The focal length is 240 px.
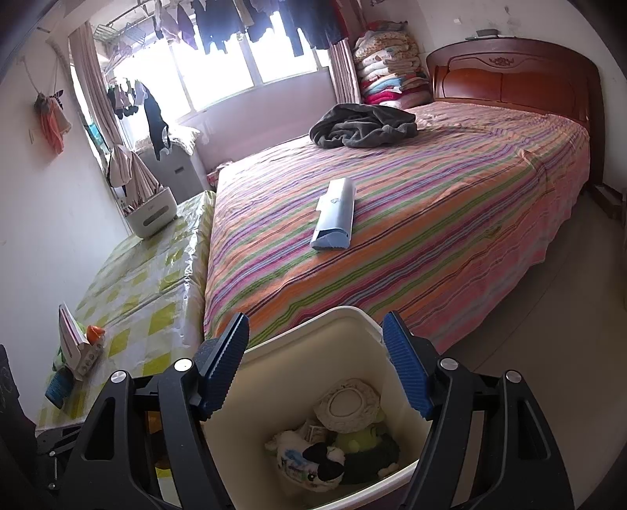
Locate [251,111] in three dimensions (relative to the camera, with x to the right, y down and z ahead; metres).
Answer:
(-0.696, -1.590, 2.223)

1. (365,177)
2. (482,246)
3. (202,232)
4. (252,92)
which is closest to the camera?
(482,246)

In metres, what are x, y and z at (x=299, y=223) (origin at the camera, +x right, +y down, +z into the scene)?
(-0.025, -0.055, 0.389)

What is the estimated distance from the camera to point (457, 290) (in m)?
0.384

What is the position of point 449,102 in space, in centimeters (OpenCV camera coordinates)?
(117.6, -134.9, 154.2)

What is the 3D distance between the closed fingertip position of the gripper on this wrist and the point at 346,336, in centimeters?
11.2

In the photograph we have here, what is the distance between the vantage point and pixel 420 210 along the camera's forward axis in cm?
33.2

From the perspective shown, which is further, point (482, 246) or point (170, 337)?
point (482, 246)

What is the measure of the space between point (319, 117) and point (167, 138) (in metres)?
1.717

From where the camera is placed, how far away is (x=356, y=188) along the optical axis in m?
0.443

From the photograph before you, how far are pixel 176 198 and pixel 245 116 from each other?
3.842 feet

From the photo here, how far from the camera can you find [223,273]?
36.9 cm

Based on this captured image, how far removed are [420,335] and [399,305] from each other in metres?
0.113

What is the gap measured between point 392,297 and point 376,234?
3.67 inches

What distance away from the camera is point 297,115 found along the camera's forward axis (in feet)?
7.894

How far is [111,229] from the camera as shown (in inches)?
43.78

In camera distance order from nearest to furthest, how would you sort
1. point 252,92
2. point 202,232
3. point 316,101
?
point 202,232 → point 252,92 → point 316,101

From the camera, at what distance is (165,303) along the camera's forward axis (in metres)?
0.344

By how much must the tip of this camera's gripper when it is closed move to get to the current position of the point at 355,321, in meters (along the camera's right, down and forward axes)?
(0.037, 0.025, 0.092)

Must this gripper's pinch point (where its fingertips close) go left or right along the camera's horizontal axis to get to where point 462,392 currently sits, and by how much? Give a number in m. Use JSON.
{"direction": "right", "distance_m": 0.044}

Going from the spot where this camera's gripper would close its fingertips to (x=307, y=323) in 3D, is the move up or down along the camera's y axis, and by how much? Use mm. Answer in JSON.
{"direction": "down", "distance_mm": 26}

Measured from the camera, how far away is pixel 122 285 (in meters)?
0.485

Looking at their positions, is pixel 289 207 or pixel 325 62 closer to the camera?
pixel 289 207

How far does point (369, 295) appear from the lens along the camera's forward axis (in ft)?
1.010

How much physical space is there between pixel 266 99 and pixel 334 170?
2304 millimetres

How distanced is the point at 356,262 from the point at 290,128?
8.635ft

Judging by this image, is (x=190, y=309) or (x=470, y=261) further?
(x=470, y=261)
